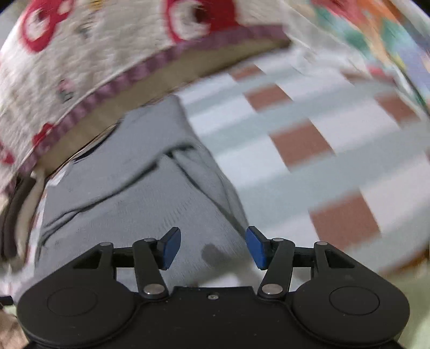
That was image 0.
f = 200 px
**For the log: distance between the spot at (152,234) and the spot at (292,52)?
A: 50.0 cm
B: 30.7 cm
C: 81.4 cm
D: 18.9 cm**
A

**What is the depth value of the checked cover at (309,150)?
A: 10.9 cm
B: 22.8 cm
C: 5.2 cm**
B

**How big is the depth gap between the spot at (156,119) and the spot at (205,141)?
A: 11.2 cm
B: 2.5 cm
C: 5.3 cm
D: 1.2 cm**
C

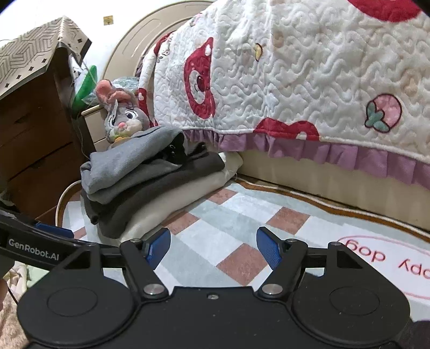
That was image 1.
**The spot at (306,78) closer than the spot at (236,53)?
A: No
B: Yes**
B

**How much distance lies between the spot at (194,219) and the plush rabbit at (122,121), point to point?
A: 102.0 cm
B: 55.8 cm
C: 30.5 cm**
B

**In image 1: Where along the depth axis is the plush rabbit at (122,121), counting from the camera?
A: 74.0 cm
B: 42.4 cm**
A

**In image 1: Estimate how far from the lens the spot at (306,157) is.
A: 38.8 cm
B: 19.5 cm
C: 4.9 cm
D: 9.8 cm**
A

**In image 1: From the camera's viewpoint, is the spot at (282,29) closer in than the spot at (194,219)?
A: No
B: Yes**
B

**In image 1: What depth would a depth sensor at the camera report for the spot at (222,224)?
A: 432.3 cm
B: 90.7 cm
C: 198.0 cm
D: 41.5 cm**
D

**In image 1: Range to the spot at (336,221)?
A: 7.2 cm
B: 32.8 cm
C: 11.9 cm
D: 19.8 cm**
B

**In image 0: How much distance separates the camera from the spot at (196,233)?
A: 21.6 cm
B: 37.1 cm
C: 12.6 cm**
A

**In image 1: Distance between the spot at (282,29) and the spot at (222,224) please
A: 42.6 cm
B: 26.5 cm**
A

